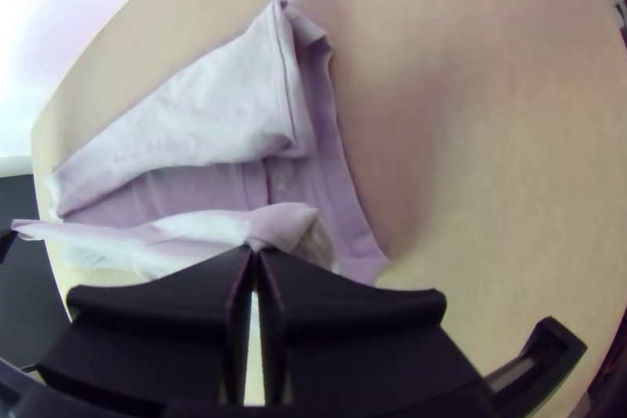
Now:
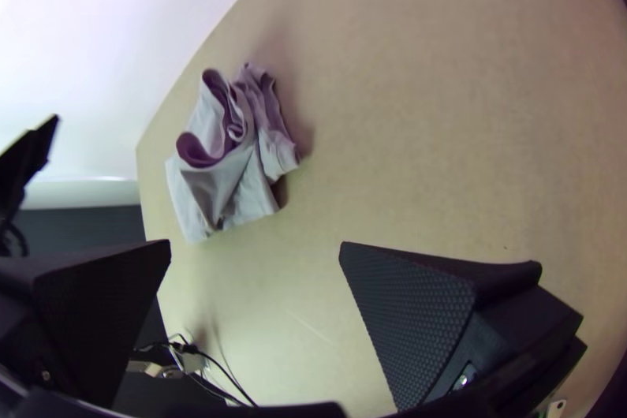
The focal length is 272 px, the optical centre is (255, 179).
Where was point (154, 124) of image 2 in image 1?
[43, 115]
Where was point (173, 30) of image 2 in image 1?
[58, 25]
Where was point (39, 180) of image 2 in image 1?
out of view
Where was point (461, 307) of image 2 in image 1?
on the gripper
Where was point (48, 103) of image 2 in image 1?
out of view
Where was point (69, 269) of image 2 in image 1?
on the gripper
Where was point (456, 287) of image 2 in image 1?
on the gripper
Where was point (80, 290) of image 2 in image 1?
on the gripper
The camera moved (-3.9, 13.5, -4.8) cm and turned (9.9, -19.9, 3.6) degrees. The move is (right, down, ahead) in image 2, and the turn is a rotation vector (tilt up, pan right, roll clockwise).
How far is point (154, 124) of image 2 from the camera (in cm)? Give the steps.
Same point in image 1: (43, 115)
Lens distortion: too large to triangulate
Depth ≈ 75.6 cm
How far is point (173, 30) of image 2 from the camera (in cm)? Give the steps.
Same point in image 1: (58, 25)
Lens distortion: too large to triangulate
Depth ≈ 47.8 cm
